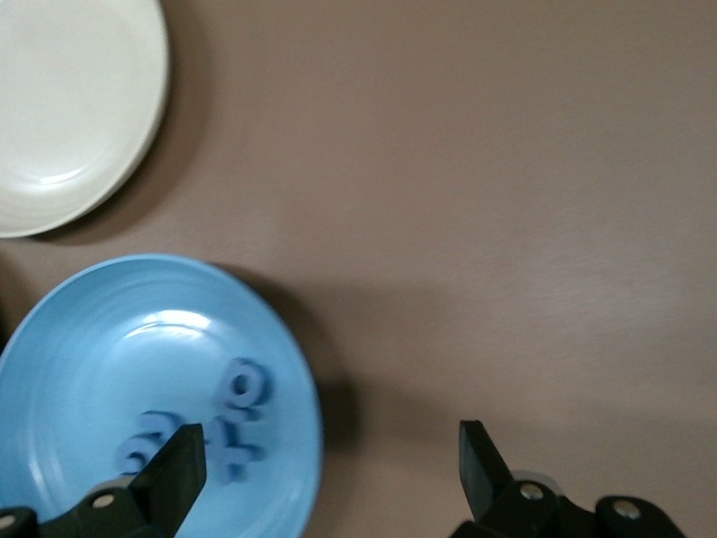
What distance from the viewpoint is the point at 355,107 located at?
0.836 feet

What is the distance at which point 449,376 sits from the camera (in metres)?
0.237

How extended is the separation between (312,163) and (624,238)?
17.7 cm

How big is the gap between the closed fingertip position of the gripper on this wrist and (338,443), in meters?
0.088

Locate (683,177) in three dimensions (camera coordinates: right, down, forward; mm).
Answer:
(170, -49, 225)

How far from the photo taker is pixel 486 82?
0.244 m

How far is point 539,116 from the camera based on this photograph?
23.9cm

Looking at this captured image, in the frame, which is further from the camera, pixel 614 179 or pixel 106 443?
pixel 106 443

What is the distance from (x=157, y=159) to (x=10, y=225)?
9.8 centimetres

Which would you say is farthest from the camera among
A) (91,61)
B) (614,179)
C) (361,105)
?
(91,61)

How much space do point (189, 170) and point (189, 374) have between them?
124 mm

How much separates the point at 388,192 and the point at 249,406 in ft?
0.478

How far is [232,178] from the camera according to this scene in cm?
26.3

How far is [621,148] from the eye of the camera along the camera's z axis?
0.758 feet

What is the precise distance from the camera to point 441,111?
0.247m

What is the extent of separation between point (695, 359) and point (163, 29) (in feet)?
1.159

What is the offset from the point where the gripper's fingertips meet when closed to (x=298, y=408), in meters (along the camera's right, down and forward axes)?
(-0.023, 0.014, 0.069)

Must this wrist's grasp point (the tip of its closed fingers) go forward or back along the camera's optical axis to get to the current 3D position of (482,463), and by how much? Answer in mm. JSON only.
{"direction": "back", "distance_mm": 44}

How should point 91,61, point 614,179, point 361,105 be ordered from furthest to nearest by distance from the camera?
1. point 91,61
2. point 361,105
3. point 614,179

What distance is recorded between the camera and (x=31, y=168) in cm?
28.4

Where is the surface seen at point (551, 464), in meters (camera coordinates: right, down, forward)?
(0.100, 0.102, 0.226)

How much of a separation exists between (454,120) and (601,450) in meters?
0.193

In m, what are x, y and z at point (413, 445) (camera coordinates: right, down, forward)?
(0.029, 0.096, 0.237)

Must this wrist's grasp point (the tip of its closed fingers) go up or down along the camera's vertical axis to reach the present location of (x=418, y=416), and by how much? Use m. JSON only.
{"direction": "down", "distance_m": 0.020}

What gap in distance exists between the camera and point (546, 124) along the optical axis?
9.36 inches

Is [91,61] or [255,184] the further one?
[91,61]

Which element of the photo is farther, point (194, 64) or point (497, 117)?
point (194, 64)
